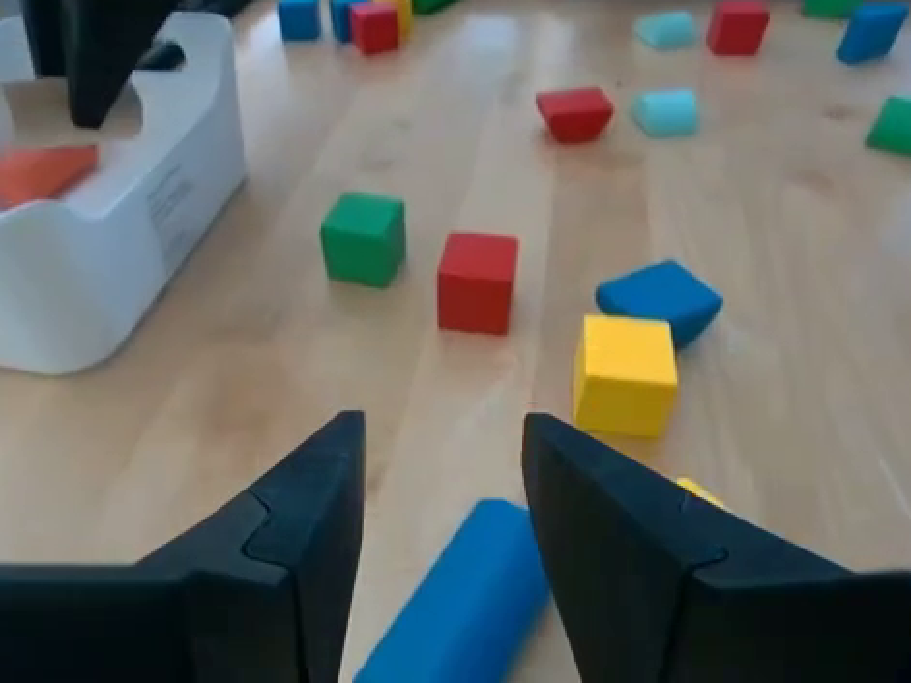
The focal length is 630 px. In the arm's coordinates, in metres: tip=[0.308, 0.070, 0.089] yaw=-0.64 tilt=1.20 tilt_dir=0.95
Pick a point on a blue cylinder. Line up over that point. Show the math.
Blue cylinder: at (461, 587)
Spot straight below the gripper: (445, 620)
Offset right in the picture ≈ 0.005 m
Offset up in the picture ≈ 0.009 m
Picture right, in the arm's axes = (cos(yaw), sin(yaw)) = (cos(-0.64), sin(-0.64)) = (0.802, -0.597)
Picture up, in the arm's axes = (-sin(yaw), cos(yaw)) = (0.597, 0.802)
Move = offset right * picture right + offset up * picture up = 0.005 * (0.802, -0.597) + 0.009 * (0.597, 0.802) = (0.009, 0.004) m
New position = tip + move = (0.308, 0.070) + (0.009, 0.004) = (0.317, 0.074) m
Length of the move = sqrt(0.009^2 + 0.004^2) = 0.010 m
Lined up before moving (within 0.02 m)? 0.010 < 0.02, so yes
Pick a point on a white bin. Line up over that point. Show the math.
White bin: at (161, 188)
Spot straight below the gripper: (445, 620)
Offset right in the picture ≈ -0.113 m
Offset up in the picture ≈ 0.182 m
Picture right, in the arm's axes = (cos(yaw), sin(yaw)) = (cos(-0.64), sin(-0.64)) = (0.802, -0.597)
Picture up, in the arm's axes = (-sin(yaw), cos(yaw)) = (0.597, 0.802)
Move = offset right * picture right + offset up * picture up = -0.113 * (0.802, -0.597) + 0.182 * (0.597, 0.802) = (0.018, 0.213) m
New position = tip + move = (0.308, 0.070) + (0.018, 0.213) = (0.326, 0.283) m
Length of the move = sqrt(0.018^2 + 0.213^2) = 0.214 m
Lined up before moving (within 0.02 m)? 0.214 >= 0.02, so no
